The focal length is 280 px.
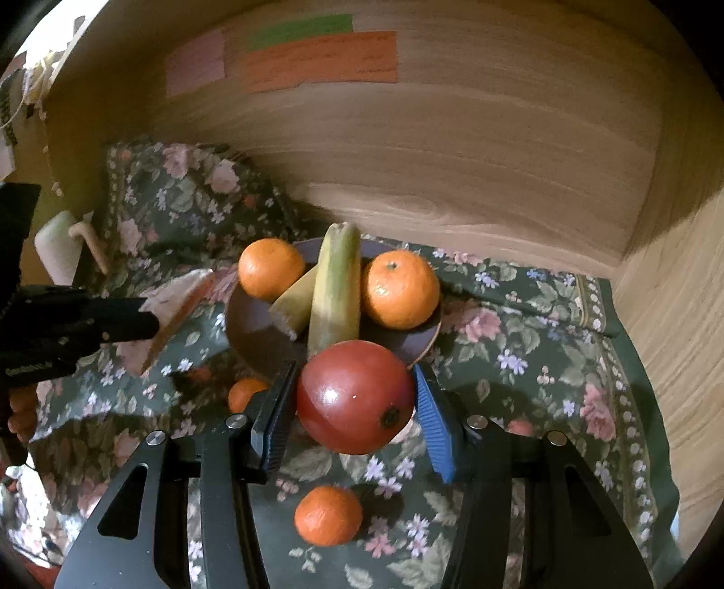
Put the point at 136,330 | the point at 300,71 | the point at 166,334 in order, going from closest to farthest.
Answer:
the point at 136,330 < the point at 166,334 < the point at 300,71

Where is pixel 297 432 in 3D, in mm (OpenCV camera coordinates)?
(-39, 89, 173)

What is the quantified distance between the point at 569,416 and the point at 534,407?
37 mm

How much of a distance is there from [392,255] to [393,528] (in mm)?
195

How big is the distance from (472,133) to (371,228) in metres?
0.174

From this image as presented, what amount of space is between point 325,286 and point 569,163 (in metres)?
0.284

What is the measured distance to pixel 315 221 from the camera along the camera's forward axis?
36.7cm

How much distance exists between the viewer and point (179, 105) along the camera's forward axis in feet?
1.014

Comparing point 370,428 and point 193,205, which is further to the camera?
point 193,205

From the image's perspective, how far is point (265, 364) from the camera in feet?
0.672

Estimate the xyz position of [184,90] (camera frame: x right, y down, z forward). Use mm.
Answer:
(-268, -332, 287)

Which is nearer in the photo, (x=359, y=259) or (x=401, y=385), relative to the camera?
(x=401, y=385)

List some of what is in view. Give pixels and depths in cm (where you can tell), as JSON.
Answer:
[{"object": "floral cloth", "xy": [521, 363], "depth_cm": 20.6}, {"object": "plate", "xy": [245, 326], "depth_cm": 23.2}, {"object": "white roll", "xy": [57, 247]}, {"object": "wooden wall", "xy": [453, 159], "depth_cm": 26.4}, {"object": "red pomegranate", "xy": [355, 397], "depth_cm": 9.4}]

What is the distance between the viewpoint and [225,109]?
0.989 ft

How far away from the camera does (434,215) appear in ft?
1.036

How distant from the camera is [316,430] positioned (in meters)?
0.097

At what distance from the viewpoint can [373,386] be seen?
0.096m

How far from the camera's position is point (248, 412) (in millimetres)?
83
